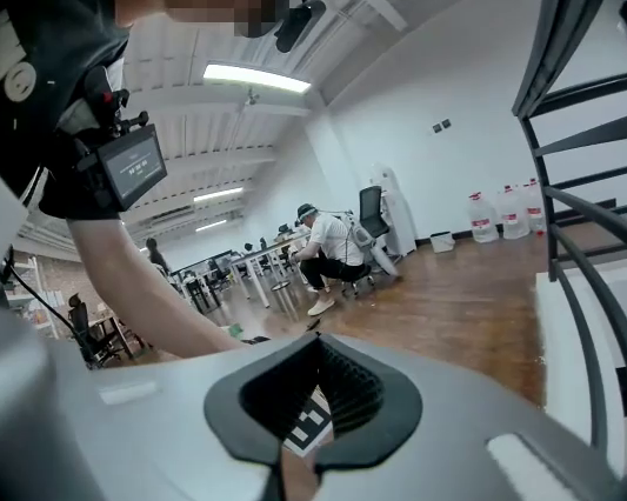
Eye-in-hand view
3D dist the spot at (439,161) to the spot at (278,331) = 2.51 m
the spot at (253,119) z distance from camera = 2.58 m
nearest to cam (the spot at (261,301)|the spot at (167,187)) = The spot at (261,301)
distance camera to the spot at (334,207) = 3.15 m
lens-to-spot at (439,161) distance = 1.65 m
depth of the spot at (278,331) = 1.54 m
